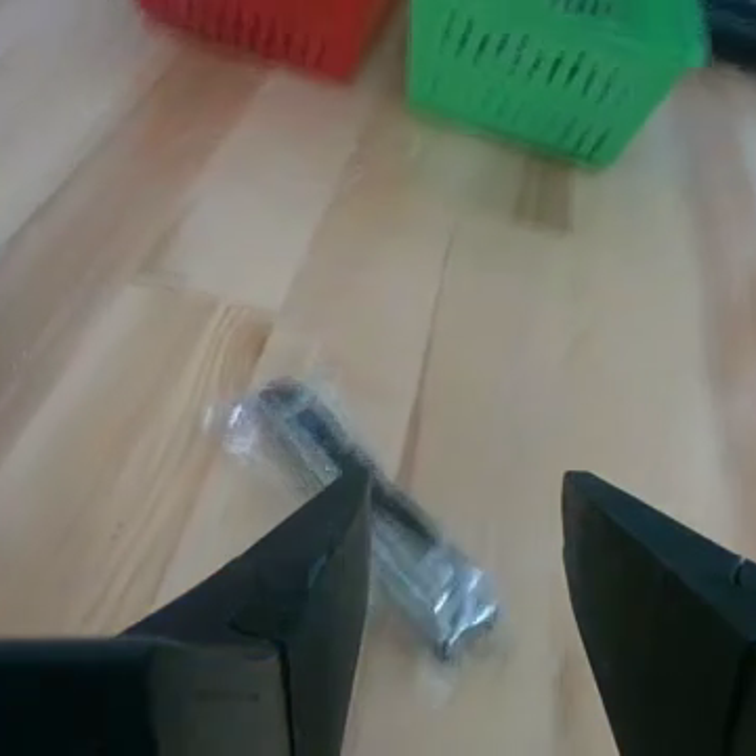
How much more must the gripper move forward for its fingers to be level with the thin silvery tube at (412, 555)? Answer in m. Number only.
0.038
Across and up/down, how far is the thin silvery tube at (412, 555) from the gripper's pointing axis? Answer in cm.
1.1 to the left, 3.6 down
